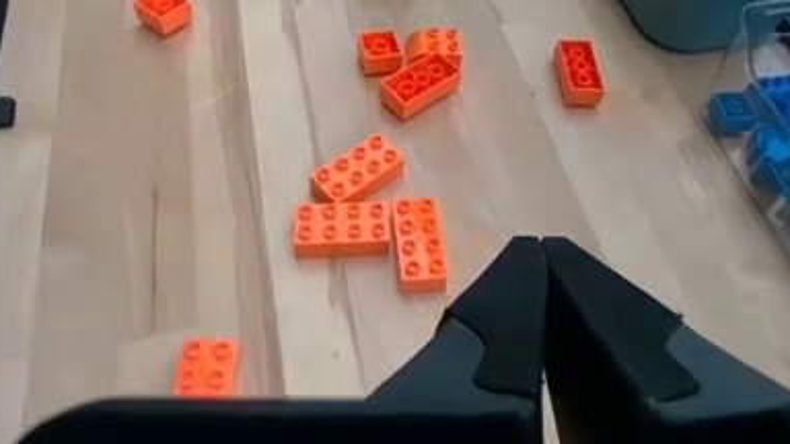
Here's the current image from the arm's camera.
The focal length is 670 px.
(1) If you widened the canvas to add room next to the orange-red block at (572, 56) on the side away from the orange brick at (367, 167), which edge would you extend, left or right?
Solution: Right.
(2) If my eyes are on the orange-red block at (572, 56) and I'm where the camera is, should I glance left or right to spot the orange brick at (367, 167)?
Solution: Left.
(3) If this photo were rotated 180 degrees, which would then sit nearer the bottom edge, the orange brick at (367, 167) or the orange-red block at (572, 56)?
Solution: The orange-red block.
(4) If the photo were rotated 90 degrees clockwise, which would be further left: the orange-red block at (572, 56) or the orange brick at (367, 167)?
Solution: The orange brick.
